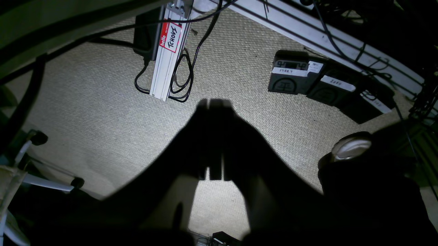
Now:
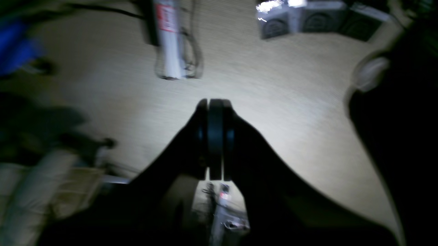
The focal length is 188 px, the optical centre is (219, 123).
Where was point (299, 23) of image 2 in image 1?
[309, 89]
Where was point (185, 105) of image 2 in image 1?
[158, 123]
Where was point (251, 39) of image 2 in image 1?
[257, 86]
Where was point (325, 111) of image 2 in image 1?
[299, 167]
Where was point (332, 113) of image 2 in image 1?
[304, 170]
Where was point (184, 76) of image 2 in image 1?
[169, 96]
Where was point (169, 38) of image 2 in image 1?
[167, 56]
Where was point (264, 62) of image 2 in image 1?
[261, 110]
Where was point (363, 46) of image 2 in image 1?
[355, 125]
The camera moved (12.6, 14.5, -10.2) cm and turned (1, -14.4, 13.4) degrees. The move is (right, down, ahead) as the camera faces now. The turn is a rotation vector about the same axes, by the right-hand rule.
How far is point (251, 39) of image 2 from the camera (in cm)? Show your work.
Match in image 1: (257, 86)
Lens distortion: small
With the camera's turn undone = (257, 86) rotated by (-1, 14.4, -13.4) degrees = (299, 72)
Shift in x = 299 - 251 = 48 px
Pixels from centre = 299 - 219 = 80 px
Depth = (focal length · move right - pixels from centre · move ahead) / shift = (188 · 12.6 - 80 · (-10.2)) / 48 = (2368.8 - (-816)) / 48 = 3184.8 / 48 = 66.4 cm
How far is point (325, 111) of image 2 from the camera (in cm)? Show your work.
Match in image 1: (299, 167)
Lens distortion: small
With the camera's turn undone = (299, 167) rotated by (-1, 14.4, -13.4) degrees = (374, 149)
Shift in x = 374 - 325 = 49 px
Pixels from centre = 374 - 219 = 155 px
Depth = (focal length · move right - pixels from centre · move ahead) / shift = (188 · 12.6 - 155 · (-10.2)) / 49 = (2368.8 - (-1581)) / 49 = 3949.8 / 49 = 80.6 cm
